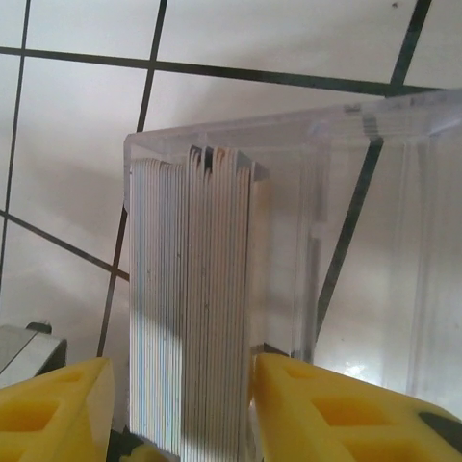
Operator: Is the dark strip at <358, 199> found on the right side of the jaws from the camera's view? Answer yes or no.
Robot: yes
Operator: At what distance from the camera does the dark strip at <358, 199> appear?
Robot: 0.127m
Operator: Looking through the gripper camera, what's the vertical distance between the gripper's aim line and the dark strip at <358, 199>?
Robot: 0.026m up
